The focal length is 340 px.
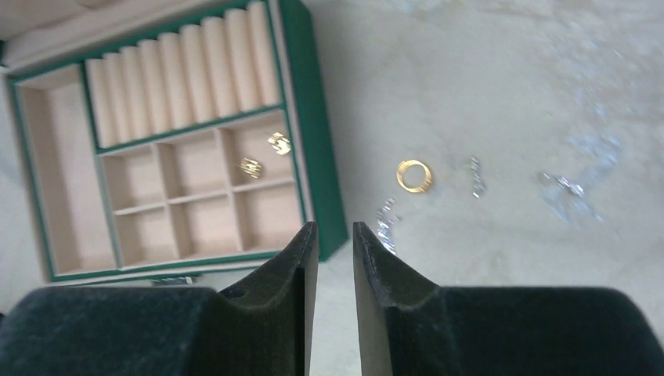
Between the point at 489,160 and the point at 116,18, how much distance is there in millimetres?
263

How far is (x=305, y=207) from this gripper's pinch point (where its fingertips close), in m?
0.048

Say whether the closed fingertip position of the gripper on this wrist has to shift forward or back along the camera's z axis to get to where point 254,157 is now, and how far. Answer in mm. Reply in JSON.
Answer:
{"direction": "forward", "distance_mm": 73}

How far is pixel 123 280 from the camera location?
9.37 inches

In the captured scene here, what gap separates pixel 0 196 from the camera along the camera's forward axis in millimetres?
347

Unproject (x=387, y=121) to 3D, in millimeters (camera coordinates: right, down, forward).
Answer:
(35, -51, 239)

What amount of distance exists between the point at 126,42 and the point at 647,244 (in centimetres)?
35.4

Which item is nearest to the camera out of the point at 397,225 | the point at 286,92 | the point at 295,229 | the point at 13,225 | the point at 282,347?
the point at 282,347

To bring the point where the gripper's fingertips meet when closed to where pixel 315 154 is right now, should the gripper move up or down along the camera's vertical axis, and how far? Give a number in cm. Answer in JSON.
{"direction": "up", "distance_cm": 3.9}

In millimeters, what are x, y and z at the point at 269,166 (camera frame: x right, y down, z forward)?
(-44, -18, 220)

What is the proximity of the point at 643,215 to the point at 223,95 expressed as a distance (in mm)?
266

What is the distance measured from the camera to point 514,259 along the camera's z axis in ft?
0.737

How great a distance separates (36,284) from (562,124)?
0.489 metres

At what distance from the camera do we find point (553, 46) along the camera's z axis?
0.209 m

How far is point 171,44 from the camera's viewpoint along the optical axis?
21.7 centimetres

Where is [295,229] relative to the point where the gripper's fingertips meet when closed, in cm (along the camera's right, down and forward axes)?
(-2.6, 0.7, 6.8)

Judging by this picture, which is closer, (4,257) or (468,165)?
(468,165)

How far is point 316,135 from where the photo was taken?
0.218 m

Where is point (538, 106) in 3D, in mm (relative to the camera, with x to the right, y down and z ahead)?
(127, -56, 214)

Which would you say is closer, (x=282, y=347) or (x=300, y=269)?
(x=282, y=347)

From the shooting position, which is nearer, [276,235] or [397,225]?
[276,235]

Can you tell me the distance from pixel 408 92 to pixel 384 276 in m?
0.178

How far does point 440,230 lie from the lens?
0.236 meters

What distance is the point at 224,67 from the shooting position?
0.208 m

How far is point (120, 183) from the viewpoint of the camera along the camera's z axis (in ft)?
0.799

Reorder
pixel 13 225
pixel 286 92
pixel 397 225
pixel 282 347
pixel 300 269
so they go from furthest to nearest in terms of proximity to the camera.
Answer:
pixel 13 225 > pixel 397 225 > pixel 286 92 > pixel 300 269 > pixel 282 347

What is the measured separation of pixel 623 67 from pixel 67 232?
1.324ft
